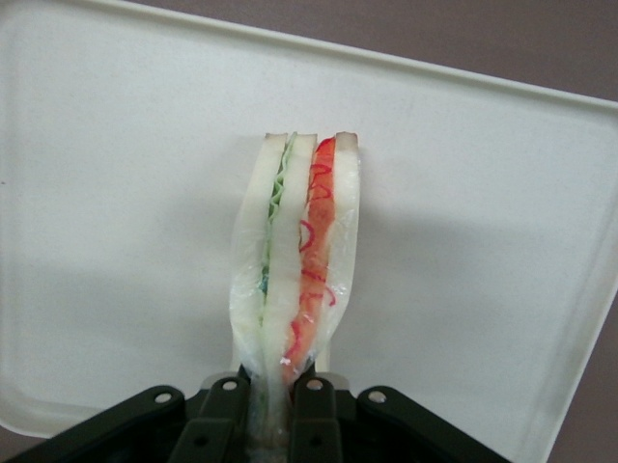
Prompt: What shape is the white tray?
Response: Rectangular with rounded corners

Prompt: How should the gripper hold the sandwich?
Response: Grip it gently so the soft bread and filling aren't crushed.

Prompt: What's the distance from my viewpoint to pixel (114, 353) (cm)?
Response: 24.3 centimeters

Prompt: Find the depth of pixel (425, 110). Use cm.
Response: 20.9 centimeters

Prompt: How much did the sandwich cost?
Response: I can't tell the price of the sandwich from the photo.

Prompt: Please tell me the depth of the tray at (125, 193) as seen from the camera. Use cm.
Response: 21.8 centimeters

Prompt: I want the one farther from the camera, pixel (379, 85) or the sandwich at (300, 261).
Response: pixel (379, 85)

